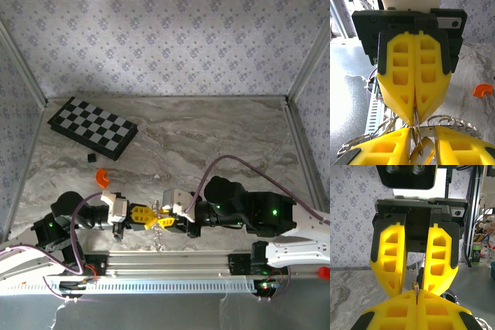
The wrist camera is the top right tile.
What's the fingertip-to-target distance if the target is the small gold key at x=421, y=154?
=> 15 mm.
